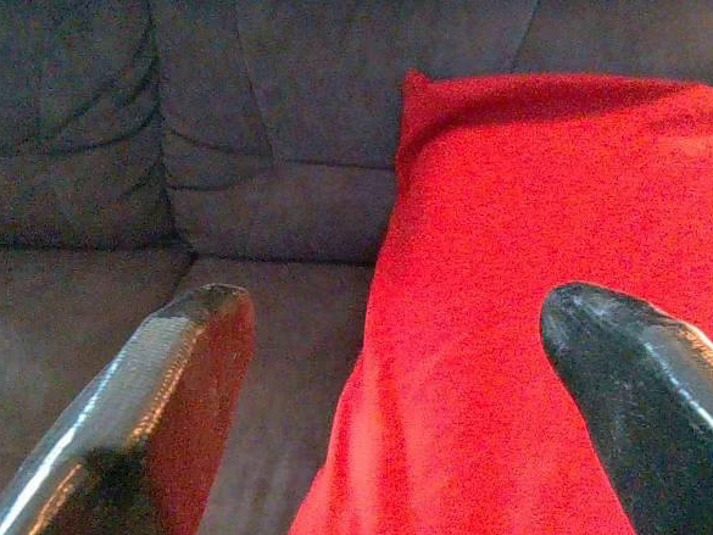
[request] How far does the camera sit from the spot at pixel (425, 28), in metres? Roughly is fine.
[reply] It's about 0.47 m away.
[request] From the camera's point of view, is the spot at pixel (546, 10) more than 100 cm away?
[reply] No
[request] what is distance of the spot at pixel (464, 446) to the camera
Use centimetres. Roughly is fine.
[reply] Close to 30 cm.
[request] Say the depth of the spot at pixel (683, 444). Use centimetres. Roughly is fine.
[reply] Looks like 6 cm.
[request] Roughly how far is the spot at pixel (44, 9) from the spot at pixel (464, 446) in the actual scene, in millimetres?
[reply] About 572 mm apart.
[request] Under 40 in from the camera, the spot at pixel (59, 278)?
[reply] Yes
